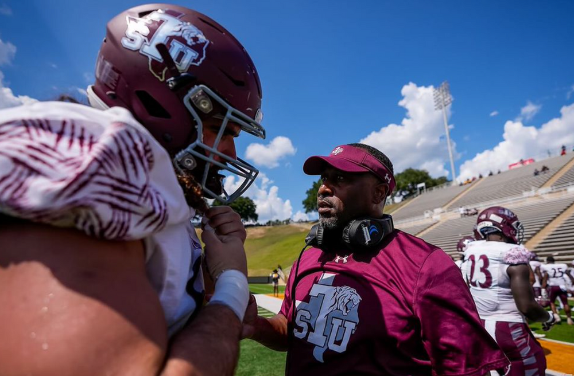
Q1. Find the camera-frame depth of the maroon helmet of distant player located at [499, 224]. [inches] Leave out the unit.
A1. 102.5

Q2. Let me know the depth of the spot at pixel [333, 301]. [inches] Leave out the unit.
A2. 58.6

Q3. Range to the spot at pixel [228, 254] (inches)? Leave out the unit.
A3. 36.8

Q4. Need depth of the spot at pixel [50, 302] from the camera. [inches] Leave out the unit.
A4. 25.8

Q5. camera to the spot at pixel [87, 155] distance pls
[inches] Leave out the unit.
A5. 27.4

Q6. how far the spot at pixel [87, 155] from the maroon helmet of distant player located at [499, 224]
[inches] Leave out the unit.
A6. 101.7

